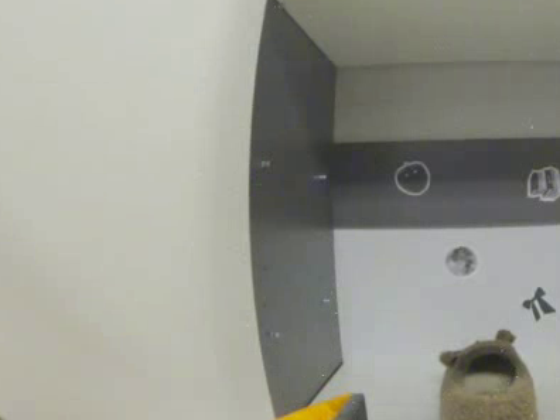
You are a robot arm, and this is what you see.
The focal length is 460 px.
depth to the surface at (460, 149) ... 481 millimeters.
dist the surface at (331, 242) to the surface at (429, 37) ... 278 millimeters.
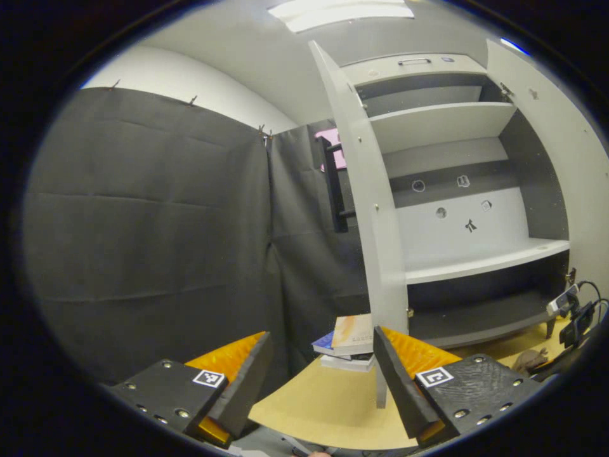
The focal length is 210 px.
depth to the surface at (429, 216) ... 590 millimeters.
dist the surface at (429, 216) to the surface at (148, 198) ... 1095 millimeters.
